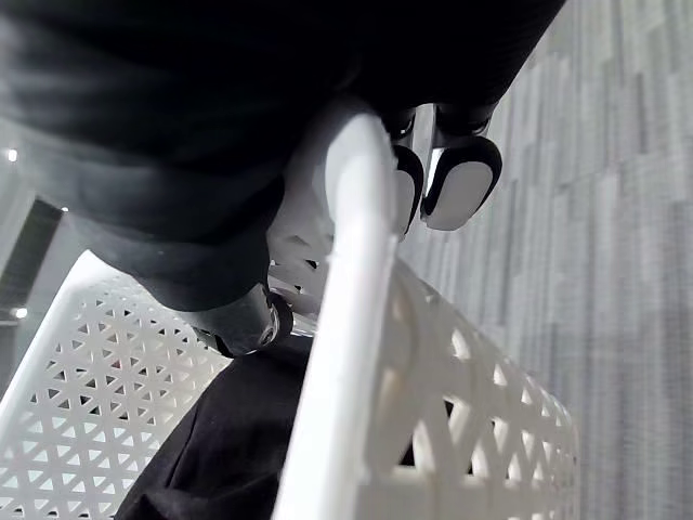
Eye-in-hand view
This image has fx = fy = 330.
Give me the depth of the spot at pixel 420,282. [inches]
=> 2.9
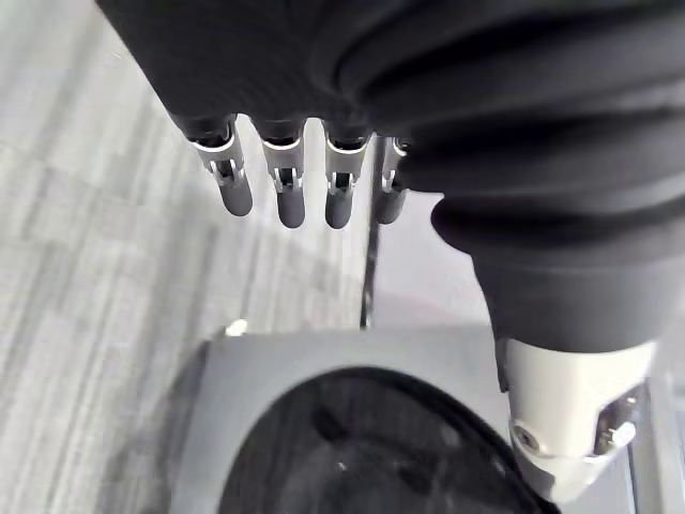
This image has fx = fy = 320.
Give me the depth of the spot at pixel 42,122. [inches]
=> 20.3
